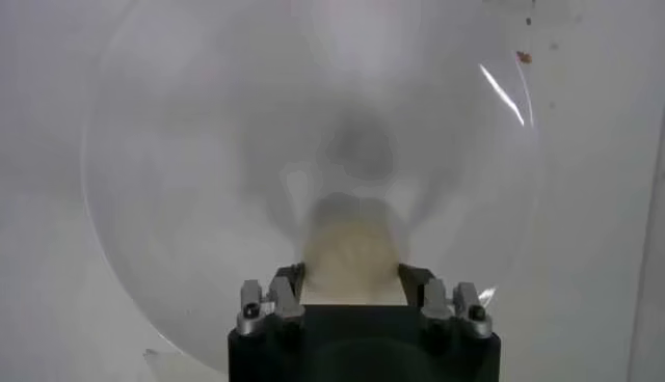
Query: Tell me the depth offset from the point at column 445, row 331 to the point at column 222, row 367. (Unit: centimeters)
Result: 9.2
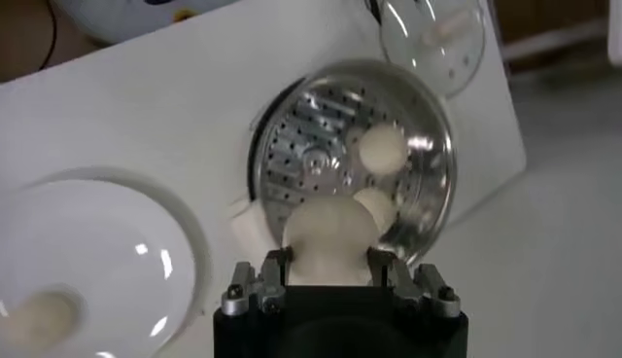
Query: Tell me the depth offset from the point at column 271, row 304 to the point at column 470, row 230. (Unit: centimeters)
Result: 57.6
